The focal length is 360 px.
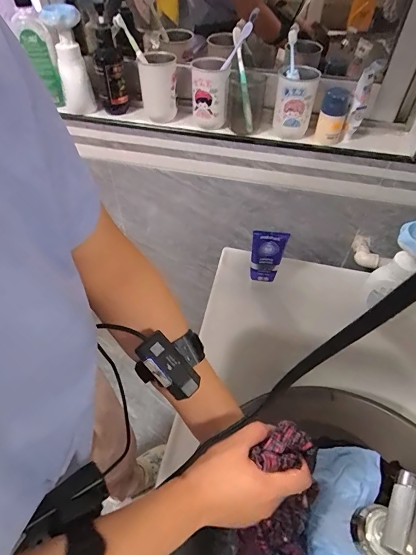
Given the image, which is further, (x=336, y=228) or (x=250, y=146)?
(x=336, y=228)

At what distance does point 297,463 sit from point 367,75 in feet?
2.205

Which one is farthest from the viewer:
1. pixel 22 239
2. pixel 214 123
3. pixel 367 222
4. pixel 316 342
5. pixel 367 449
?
pixel 367 222

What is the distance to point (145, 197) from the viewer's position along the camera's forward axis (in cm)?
92.0

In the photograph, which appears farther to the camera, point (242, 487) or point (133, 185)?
point (133, 185)

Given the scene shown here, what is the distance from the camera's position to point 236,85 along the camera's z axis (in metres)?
0.688

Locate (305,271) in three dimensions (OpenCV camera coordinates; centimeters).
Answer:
(19.6, -1.2, 71.3)

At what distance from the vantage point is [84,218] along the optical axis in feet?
0.989

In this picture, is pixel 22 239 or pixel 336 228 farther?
pixel 336 228

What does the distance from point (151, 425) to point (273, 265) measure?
0.975 meters

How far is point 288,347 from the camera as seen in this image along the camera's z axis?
66.3 cm

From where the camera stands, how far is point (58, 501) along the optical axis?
0.312m

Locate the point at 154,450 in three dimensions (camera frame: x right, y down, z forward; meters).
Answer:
(-0.182, 0.595, 1.227)

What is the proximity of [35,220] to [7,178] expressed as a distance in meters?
0.035

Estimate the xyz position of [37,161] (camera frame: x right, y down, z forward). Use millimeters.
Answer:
(-117, -79, 244)

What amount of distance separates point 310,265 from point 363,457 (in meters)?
0.347

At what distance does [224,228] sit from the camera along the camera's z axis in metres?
0.926

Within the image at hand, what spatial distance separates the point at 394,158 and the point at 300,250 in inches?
11.76

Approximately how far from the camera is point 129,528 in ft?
0.972

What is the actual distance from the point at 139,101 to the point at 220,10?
0.655 m

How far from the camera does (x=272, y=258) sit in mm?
625

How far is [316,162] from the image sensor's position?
74.4 cm

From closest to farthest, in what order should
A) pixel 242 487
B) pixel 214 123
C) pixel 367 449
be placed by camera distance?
pixel 242 487 → pixel 367 449 → pixel 214 123
